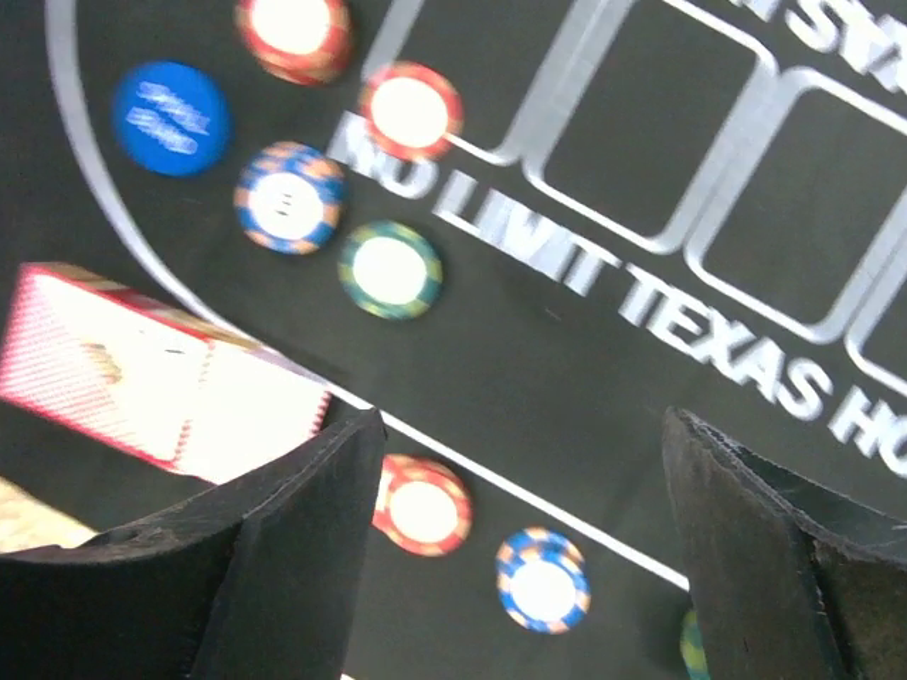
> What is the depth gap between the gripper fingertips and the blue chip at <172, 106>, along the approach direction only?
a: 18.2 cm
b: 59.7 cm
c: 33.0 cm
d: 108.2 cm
a
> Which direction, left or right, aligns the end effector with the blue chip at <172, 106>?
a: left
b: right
a
